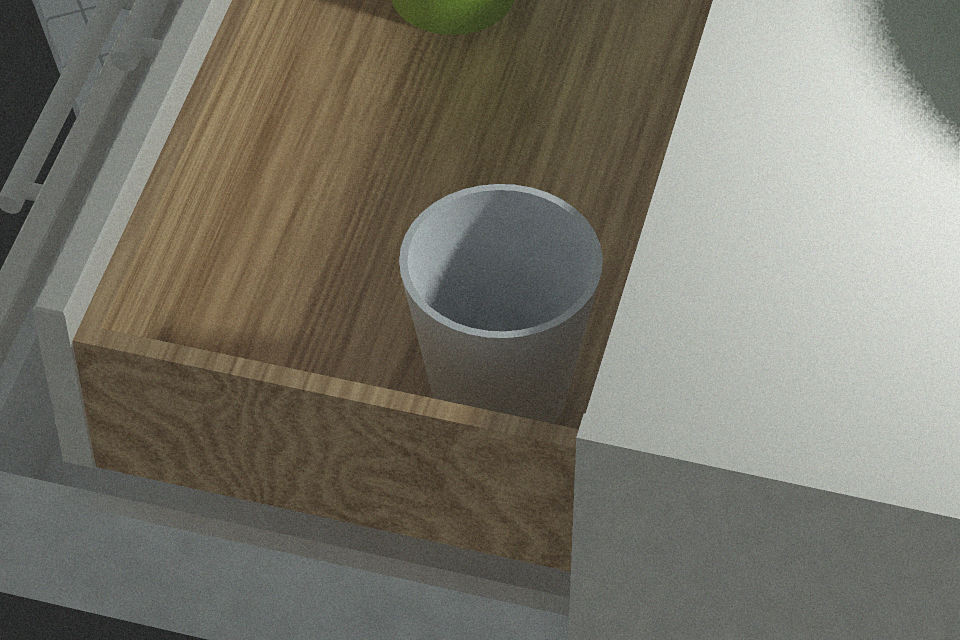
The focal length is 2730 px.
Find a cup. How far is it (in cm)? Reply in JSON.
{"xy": [501, 286], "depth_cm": 103.4}
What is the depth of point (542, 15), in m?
1.170
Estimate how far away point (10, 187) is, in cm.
118.2
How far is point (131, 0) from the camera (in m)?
1.259
